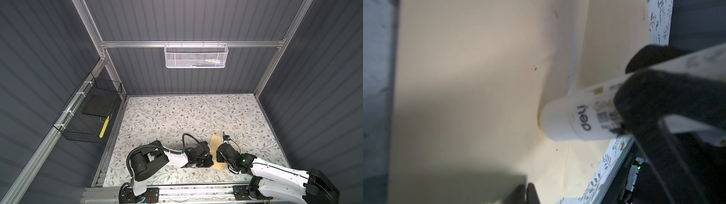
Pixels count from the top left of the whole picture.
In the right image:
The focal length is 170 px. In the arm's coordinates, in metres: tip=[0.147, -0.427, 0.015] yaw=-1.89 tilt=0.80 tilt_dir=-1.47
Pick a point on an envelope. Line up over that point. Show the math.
Envelope: pixel (467, 54)
Spot straight below the gripper: (520, 191)
Error right in the picture ≈ -0.030 m
Error up in the picture ≈ 0.070 m
Picture right, in the arm's axes = (cos(yaw), sin(yaw)) = (cos(-1.89), sin(-1.89)) = (-0.314, -0.949)
Picture up, in the arm's axes = (-sin(yaw), cos(yaw)) = (0.949, -0.314)
Move = error right · picture right + error up · picture up = -0.030 · (-0.314, -0.949) + 0.070 · (0.949, -0.314) = (0.076, 0.006) m
New position = tip + move = (0.147, -0.427) + (0.076, 0.006) = (0.223, -0.421) m
Distance to move = √(0.076² + 0.006²) = 0.076 m
Lined up before moving (within 0.02 m)? 0.076 ≥ 0.02, so no
